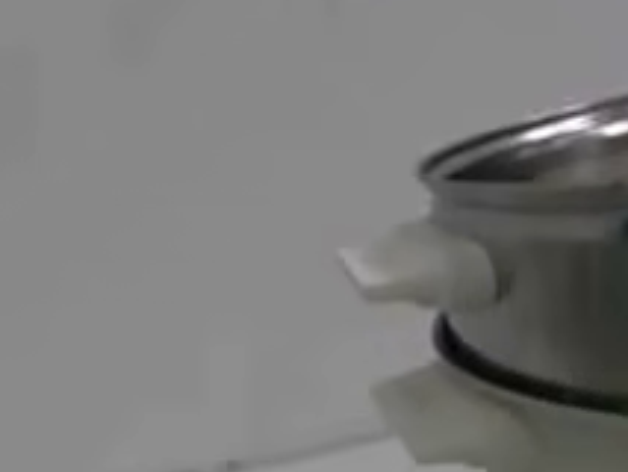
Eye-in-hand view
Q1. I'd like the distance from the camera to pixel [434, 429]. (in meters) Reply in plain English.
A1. The depth of pixel [434, 429] is 0.369 meters.

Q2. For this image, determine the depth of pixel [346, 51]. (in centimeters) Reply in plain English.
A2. From the lens, pixel [346, 51] is about 68.1 centimeters away.

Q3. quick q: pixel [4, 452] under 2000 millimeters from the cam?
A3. Yes

